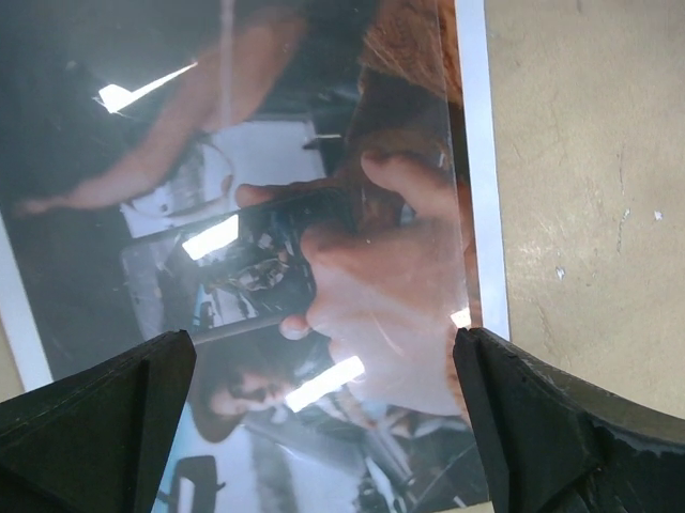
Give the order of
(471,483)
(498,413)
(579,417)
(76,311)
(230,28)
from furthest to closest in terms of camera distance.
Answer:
(471,483) > (76,311) > (230,28) > (498,413) > (579,417)

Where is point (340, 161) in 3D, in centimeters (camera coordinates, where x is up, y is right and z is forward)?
(5.4, -0.1, 26.3)

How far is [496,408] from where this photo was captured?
0.118m

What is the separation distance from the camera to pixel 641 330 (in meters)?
0.301

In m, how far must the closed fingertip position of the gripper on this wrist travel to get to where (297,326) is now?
0.136

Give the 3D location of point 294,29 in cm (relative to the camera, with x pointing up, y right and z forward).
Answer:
(12.2, -2.5, 24.7)

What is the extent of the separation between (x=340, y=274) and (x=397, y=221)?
0.151ft

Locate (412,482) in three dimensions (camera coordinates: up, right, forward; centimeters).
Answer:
(-15.4, 4.8, 30.8)

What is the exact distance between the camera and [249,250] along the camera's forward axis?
270 millimetres

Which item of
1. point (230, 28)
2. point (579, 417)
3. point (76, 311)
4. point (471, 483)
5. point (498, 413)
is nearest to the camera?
point (579, 417)

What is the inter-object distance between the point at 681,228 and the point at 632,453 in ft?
0.955

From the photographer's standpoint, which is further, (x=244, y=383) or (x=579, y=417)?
(x=244, y=383)

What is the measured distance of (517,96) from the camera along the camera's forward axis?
265 millimetres

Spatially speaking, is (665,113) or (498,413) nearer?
(498,413)

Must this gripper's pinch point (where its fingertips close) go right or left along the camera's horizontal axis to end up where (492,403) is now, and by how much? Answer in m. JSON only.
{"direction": "right", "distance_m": 0.045}

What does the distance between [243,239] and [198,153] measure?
2.13 inches

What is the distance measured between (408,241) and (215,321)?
12.5 cm

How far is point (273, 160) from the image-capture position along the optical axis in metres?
0.260

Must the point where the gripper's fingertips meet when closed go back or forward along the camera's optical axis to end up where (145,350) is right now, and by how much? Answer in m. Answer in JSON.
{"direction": "back", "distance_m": 0.028}

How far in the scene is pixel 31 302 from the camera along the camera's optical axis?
268mm

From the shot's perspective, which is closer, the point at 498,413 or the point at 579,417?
the point at 579,417

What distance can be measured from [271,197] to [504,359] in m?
0.182

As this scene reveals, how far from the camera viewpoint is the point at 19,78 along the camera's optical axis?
0.796 ft

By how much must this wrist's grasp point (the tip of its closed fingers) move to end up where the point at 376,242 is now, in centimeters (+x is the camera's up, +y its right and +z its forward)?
(3.5, 2.5, 12.6)

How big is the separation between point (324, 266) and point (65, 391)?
0.190m

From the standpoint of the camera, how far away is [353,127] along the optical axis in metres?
0.259

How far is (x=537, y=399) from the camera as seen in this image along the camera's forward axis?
3.64 inches
